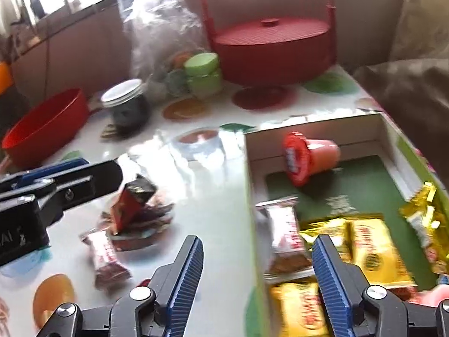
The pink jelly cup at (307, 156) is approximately 5 cm in width.
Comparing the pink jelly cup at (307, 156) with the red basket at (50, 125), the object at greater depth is the red basket.
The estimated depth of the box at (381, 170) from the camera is 24 cm.
